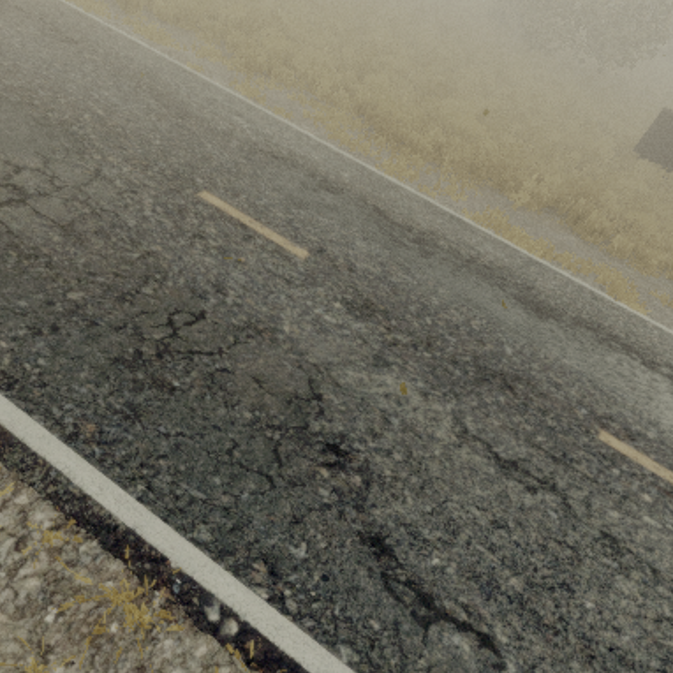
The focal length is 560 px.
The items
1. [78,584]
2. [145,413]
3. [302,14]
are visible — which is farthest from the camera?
[302,14]

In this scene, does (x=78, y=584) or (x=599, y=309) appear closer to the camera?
(x=78, y=584)

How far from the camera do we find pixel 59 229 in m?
5.22

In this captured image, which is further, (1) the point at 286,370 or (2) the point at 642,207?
(2) the point at 642,207

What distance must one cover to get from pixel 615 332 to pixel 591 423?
2.42 meters

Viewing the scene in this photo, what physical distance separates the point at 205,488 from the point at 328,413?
51.8 inches

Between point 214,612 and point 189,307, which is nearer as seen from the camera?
point 214,612

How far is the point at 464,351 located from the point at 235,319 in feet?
8.00

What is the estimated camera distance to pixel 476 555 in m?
4.11

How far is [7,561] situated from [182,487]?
1144 mm

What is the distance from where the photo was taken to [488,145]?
38.5 ft

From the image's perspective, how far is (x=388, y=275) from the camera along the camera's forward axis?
6740mm

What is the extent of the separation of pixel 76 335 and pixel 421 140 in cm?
821

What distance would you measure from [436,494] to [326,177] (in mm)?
5404

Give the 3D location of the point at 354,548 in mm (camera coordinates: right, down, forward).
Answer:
(114, 1470, 3790)

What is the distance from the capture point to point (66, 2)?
10.6m

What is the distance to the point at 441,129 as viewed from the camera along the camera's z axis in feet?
39.2

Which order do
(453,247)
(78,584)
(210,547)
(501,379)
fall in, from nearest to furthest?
1. (78,584)
2. (210,547)
3. (501,379)
4. (453,247)

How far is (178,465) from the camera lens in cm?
378

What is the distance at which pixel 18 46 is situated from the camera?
8.06 meters

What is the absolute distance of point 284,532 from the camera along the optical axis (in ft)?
12.1

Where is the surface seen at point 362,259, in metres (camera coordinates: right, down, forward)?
(0.25, -0.86, 6.81)

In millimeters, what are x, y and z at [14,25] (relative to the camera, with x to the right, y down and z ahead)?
(-4986, -4751, 8650)
